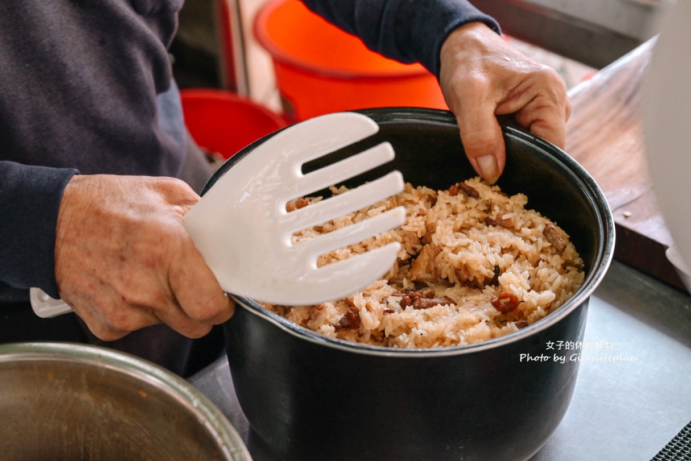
Which one is closer to the lens, point (447,246) or the pot rim @ (484,345), in this image?
=> The pot rim @ (484,345).
More than 100 cm between the camera and the white plastic rice paddle @ (269,228)? (yes/no)
=> No.
How far is it from point (22,133) over to the pot rim @ (484,345)? Round it.
=> 44 cm.
